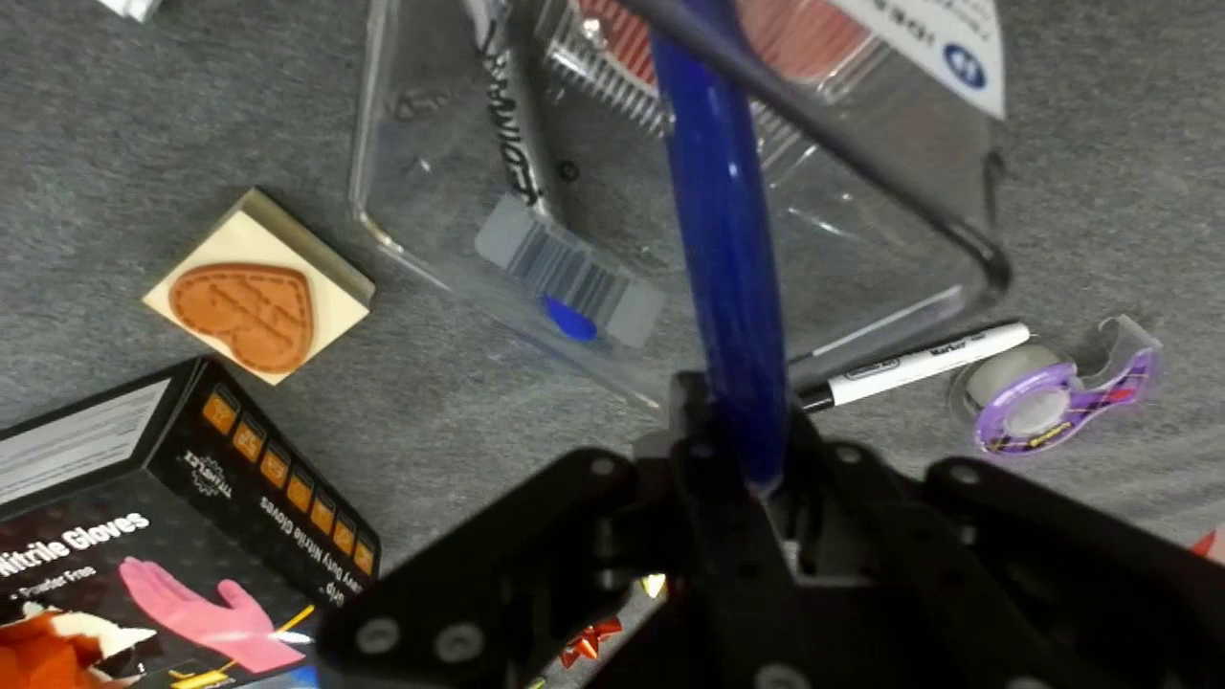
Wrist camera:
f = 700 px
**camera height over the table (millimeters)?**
223

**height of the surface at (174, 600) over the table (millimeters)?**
59

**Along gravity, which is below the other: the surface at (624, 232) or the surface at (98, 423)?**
surface at (624, 232)

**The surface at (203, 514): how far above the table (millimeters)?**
55

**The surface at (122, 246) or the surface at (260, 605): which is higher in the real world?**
surface at (260, 605)

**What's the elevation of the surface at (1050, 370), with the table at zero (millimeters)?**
19

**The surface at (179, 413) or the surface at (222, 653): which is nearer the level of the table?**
surface at (179, 413)

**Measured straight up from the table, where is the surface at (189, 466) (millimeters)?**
45

